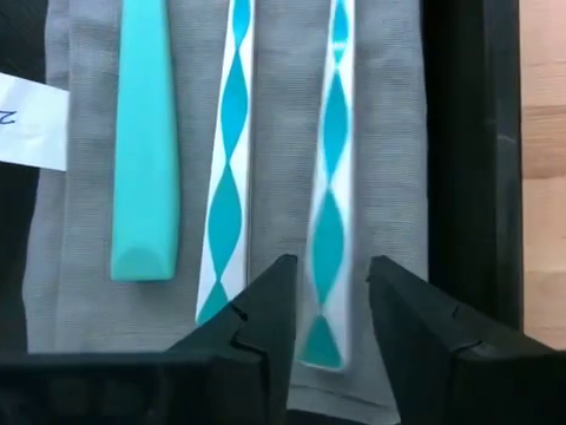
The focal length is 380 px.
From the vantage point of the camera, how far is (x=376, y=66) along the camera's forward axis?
121mm

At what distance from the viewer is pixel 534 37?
4.95 inches

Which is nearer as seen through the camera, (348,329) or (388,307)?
(388,307)

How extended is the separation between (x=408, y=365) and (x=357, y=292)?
4.1 cm

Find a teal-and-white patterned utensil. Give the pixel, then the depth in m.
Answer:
(326,224), 0.115 m

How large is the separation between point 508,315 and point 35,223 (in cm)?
15.5

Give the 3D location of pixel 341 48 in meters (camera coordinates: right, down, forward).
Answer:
(0.018, -0.050, 0.118)

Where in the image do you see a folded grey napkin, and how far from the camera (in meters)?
(388,141), 0.119 meters

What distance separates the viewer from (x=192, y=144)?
127 millimetres

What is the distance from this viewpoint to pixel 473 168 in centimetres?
11.1

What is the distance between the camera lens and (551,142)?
4.93 inches

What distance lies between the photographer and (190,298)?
13.0 cm

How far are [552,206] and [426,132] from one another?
0.053 metres

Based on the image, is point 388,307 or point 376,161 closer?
point 388,307

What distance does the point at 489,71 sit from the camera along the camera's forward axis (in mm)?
107

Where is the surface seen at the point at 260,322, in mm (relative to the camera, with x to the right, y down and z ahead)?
(-4, 19, 68)

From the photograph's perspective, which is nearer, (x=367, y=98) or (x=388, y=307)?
(x=388, y=307)

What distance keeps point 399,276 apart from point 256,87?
0.250ft

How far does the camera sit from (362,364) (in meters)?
0.115
